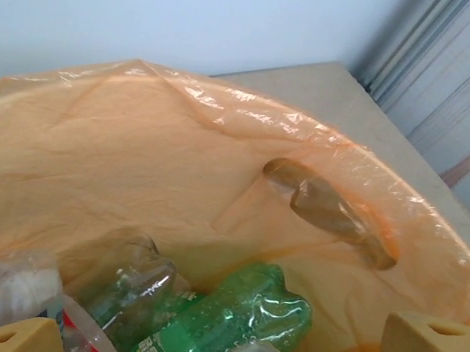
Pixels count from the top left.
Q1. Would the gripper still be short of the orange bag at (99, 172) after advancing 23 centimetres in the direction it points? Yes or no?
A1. No.

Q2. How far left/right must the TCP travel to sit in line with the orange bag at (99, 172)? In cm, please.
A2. Left by 6.4 centimetres.

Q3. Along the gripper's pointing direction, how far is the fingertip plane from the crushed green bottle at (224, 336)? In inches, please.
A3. 3.7 inches.

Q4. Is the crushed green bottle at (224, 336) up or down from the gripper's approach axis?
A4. Down.

